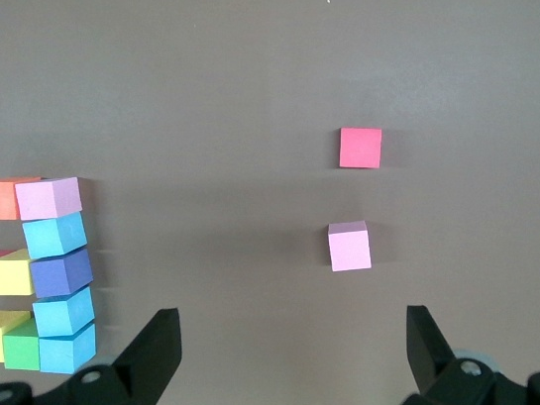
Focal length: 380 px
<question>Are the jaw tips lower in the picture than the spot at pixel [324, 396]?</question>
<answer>no</answer>
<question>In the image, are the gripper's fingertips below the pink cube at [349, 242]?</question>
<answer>yes</answer>
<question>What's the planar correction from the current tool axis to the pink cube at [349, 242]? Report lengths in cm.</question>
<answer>6.0 cm right, then 9.3 cm down</answer>
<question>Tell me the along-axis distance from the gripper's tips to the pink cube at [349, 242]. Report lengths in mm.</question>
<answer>415 mm</answer>
